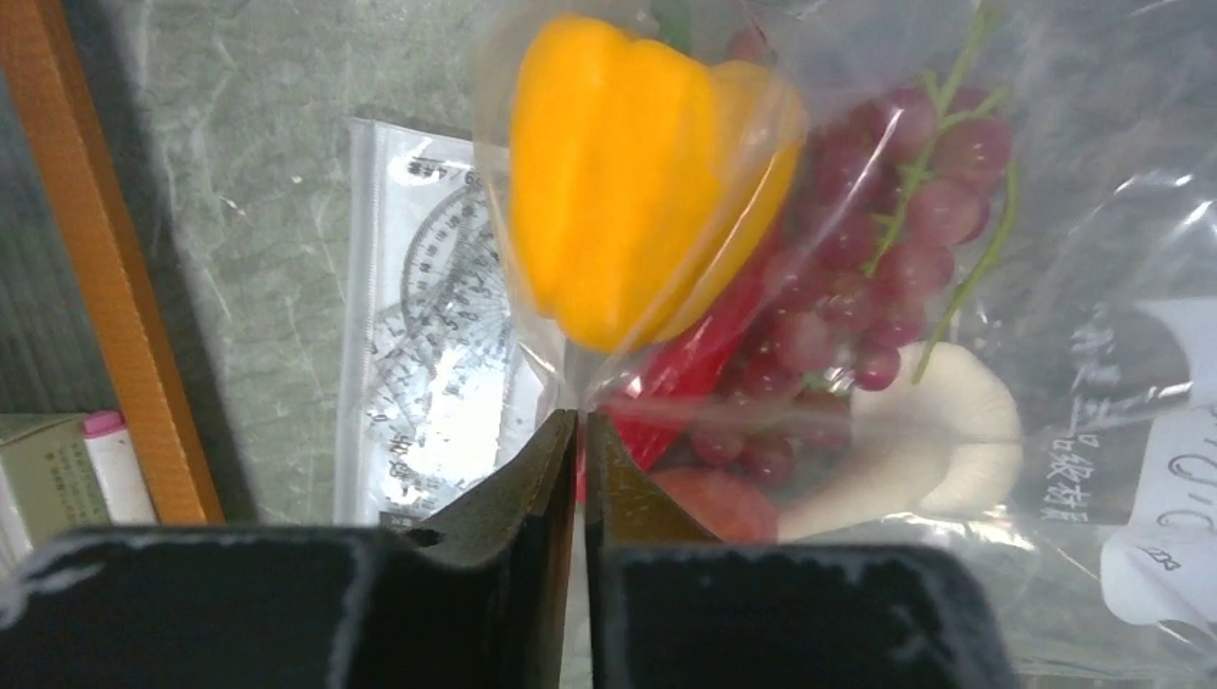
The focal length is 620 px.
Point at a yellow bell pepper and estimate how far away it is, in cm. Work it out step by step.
Position in the image: (652, 175)
Endpoints: (592, 348), (677, 51)
Span in pixels = sqrt((677 - 592)^2 + (348 - 51)^2) = 309 px
Real span: about 7.4 cm
Distance = focal length * real span / span in pixels = 620 * 7.4 / 309 = 14.8 cm
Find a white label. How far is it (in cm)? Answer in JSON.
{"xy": [1160, 553], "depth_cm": 23.8}
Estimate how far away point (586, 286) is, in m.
0.16
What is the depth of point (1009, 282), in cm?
21.2
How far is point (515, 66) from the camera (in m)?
0.20
